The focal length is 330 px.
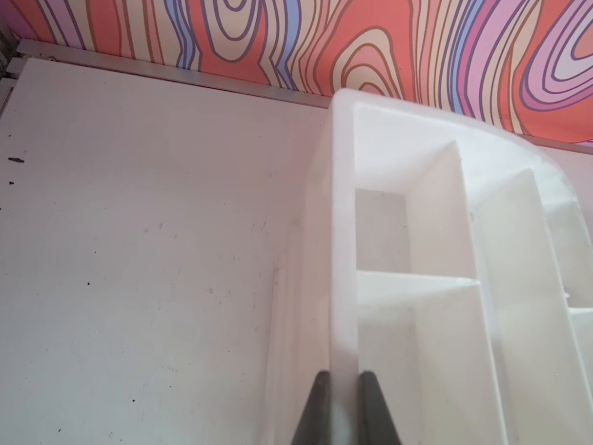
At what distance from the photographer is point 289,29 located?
408 millimetres

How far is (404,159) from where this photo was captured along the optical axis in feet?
0.575

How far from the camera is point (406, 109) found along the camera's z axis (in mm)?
151

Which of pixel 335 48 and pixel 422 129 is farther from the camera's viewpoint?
pixel 335 48

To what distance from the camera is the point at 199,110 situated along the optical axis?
0.431 meters

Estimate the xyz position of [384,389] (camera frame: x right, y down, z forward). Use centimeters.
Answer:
(5.0, 8.6, 17.9)

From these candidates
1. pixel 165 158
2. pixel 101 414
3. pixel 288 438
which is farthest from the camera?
pixel 165 158

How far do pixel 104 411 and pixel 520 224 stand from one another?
354mm

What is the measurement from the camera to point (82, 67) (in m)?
0.427

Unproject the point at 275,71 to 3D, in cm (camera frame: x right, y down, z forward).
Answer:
(-2.7, -20.1, 46.2)

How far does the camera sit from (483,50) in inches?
16.06

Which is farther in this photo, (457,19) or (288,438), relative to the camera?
(457,19)

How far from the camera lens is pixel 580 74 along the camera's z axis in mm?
423

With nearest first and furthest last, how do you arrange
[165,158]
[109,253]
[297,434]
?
[297,434] → [109,253] → [165,158]

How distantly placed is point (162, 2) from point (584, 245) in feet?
1.524

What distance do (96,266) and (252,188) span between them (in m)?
0.167

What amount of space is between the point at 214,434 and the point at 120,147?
296mm

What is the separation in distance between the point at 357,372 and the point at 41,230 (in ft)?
1.207

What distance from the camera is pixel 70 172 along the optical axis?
37.9 centimetres

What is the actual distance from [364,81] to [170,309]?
374 mm

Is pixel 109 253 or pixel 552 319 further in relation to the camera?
pixel 109 253

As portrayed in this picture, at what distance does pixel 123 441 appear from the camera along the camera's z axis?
306mm

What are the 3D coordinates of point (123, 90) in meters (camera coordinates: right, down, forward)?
(-0.204, -0.151, 0.424)
